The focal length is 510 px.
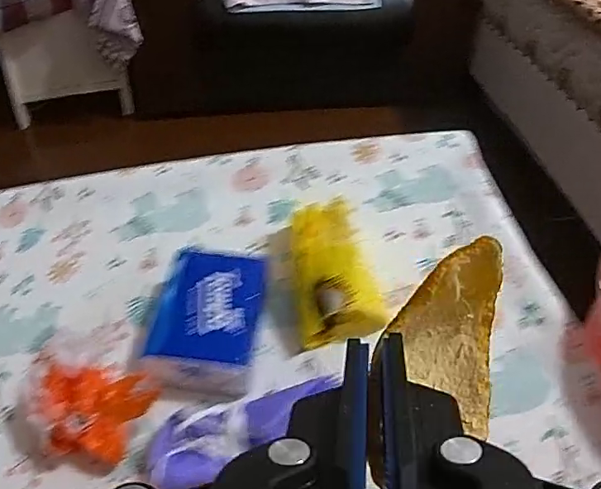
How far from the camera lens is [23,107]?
132.6 centimetres

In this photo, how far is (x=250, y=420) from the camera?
208 millimetres

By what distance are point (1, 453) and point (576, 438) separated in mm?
293

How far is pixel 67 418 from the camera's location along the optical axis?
19.8 centimetres

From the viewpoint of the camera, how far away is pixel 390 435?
0.087m

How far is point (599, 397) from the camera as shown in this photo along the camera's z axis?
22.3cm

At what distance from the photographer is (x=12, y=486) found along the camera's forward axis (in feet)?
0.668

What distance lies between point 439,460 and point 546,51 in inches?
42.42

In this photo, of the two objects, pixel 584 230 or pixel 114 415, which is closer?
pixel 114 415

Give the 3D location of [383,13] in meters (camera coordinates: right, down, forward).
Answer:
(0.190, -0.557, 1.128)

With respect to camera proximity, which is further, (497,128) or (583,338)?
(497,128)

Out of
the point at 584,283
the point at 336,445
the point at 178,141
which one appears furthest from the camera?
the point at 178,141

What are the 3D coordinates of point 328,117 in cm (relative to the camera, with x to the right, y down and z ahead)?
(7.1, -33.8, 132.5)

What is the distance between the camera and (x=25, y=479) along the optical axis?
0.679ft

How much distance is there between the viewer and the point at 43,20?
1135mm

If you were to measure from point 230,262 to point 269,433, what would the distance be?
9.9cm

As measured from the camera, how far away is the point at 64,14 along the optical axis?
3.711 feet

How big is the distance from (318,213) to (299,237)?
0.075 ft

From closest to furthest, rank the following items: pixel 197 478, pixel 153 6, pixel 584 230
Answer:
pixel 197 478
pixel 584 230
pixel 153 6

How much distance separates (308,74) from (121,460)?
1.172m

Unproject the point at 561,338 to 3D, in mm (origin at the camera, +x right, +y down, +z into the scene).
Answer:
(143, 54, 251)

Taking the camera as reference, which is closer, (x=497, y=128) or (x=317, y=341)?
(x=317, y=341)

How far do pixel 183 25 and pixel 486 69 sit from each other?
78.6cm
